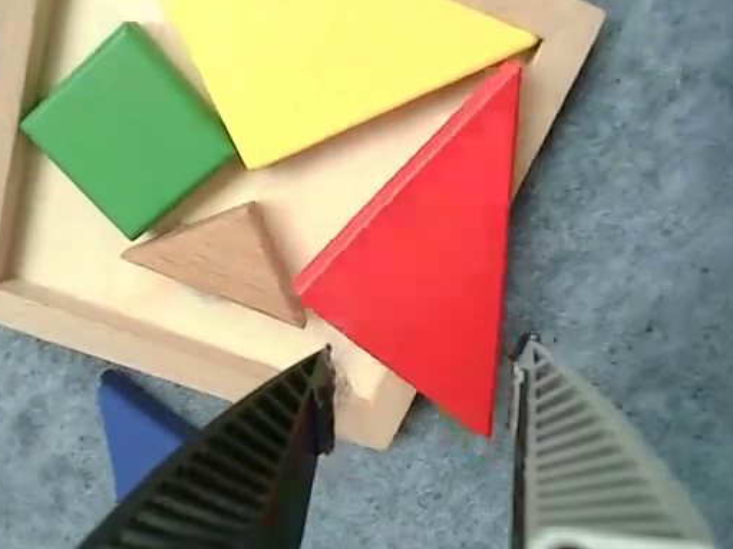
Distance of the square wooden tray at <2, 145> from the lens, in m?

Roughly 0.15 meters.

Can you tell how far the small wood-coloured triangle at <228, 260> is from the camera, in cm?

Roughly 16 centimeters.

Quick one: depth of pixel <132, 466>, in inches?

Roughly 7 inches.

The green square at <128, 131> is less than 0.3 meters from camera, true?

Yes.

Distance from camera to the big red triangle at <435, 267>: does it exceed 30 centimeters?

No.

